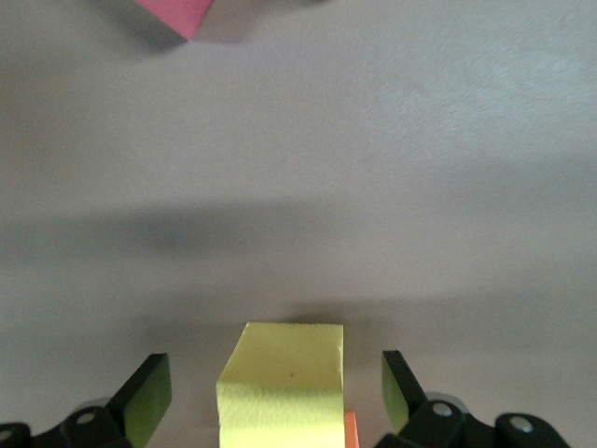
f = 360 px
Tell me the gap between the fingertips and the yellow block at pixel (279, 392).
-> 0.6 inches
